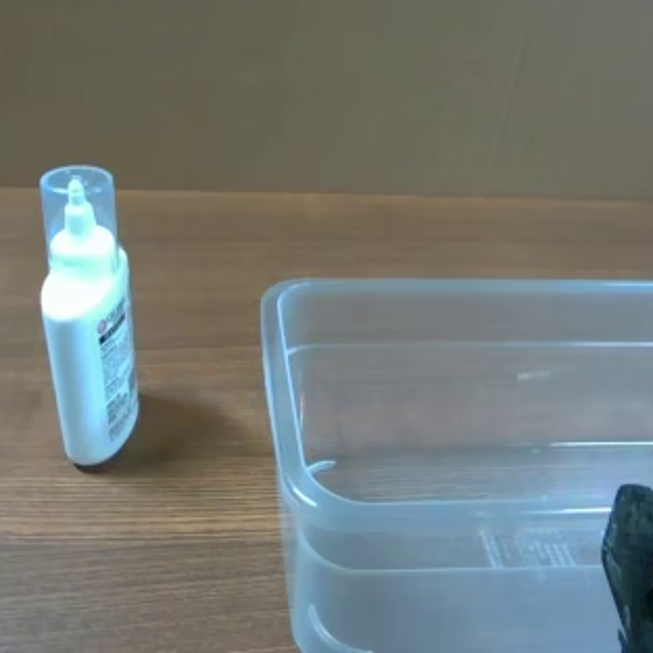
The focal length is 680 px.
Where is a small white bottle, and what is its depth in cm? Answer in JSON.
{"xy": [86, 286], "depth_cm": 28.6}
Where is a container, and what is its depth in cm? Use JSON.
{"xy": [485, 399], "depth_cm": 33.7}
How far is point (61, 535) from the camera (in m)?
0.295
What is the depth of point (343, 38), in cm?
56.2
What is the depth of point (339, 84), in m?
0.582
